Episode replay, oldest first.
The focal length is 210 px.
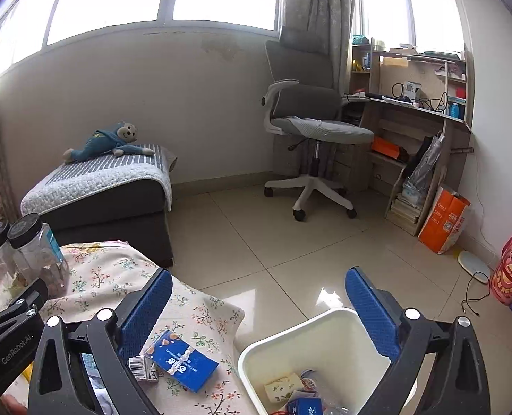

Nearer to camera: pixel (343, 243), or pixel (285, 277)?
pixel (285, 277)
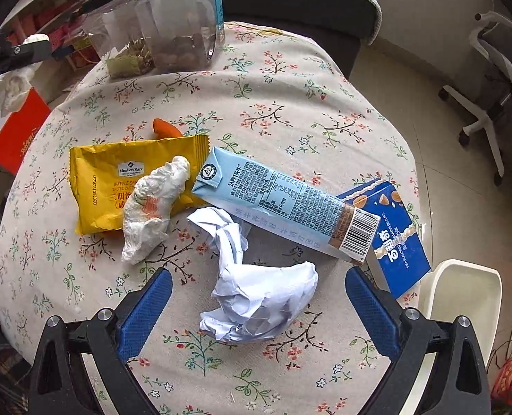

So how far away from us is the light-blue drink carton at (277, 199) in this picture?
0.122 metres
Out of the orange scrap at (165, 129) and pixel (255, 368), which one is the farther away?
the orange scrap at (165, 129)
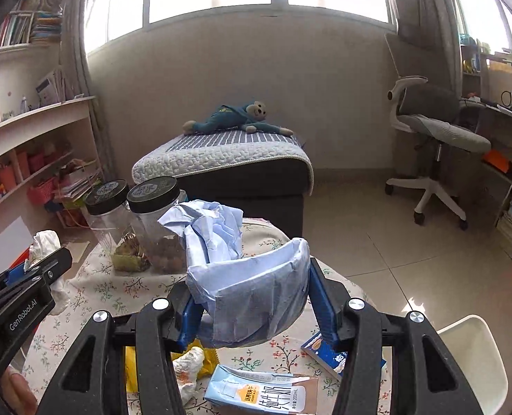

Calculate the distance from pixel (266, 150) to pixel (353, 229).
0.540 metres
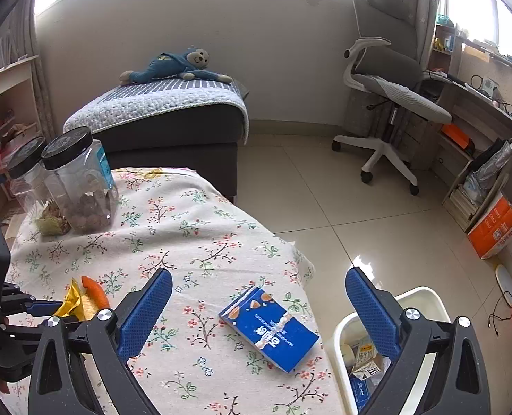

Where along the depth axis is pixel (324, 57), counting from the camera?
0.948 metres
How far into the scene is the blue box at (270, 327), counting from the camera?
0.199 metres
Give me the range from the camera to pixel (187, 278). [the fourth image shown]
0.254 metres
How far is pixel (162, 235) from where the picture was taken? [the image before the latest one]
0.322 metres
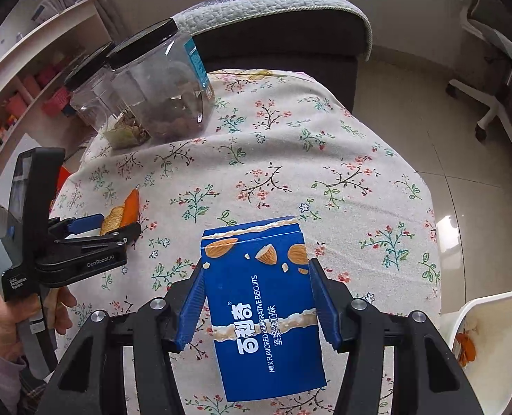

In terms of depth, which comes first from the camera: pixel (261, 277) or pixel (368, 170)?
pixel (261, 277)
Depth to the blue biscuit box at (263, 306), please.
0.095 metres
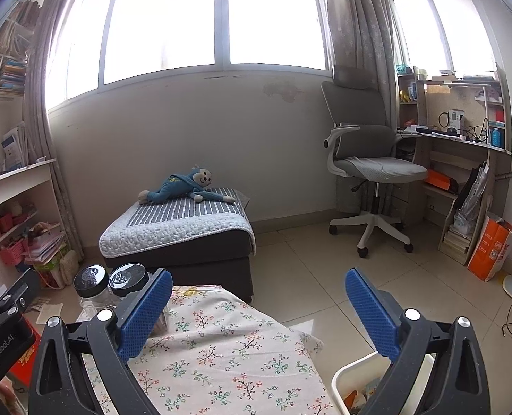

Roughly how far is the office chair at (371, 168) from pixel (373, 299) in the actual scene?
0.967 metres
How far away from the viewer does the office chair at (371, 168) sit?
0.889 metres
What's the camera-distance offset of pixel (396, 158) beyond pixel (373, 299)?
1.076 metres
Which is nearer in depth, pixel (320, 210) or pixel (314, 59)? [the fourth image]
pixel (320, 210)
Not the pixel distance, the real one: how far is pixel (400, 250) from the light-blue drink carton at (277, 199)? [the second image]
0.117 metres
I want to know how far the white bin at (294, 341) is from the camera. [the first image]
0.292 metres
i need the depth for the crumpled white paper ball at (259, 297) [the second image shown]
0.098 metres
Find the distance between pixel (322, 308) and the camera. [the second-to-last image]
0.083 metres
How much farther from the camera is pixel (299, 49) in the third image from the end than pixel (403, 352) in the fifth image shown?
0.852 metres
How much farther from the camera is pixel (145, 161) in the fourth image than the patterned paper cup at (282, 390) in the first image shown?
0.217 metres
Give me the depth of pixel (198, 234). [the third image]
0.098 metres
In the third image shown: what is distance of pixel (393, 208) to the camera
0.959 metres
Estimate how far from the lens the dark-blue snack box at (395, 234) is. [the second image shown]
0.151 metres
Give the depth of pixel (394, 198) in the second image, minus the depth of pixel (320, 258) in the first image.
-0.666 metres
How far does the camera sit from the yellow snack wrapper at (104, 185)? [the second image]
0.143 metres
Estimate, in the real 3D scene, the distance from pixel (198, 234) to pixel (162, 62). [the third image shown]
1.247 metres
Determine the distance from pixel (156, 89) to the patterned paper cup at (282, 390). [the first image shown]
1.328 metres
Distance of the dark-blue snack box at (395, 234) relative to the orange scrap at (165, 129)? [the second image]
0.230 metres
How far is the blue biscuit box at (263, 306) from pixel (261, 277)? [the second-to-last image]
0.015 metres
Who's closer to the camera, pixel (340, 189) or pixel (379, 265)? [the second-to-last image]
pixel (379, 265)
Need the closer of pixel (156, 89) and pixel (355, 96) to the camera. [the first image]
pixel (156, 89)
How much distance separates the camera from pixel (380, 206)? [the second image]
0.160 metres
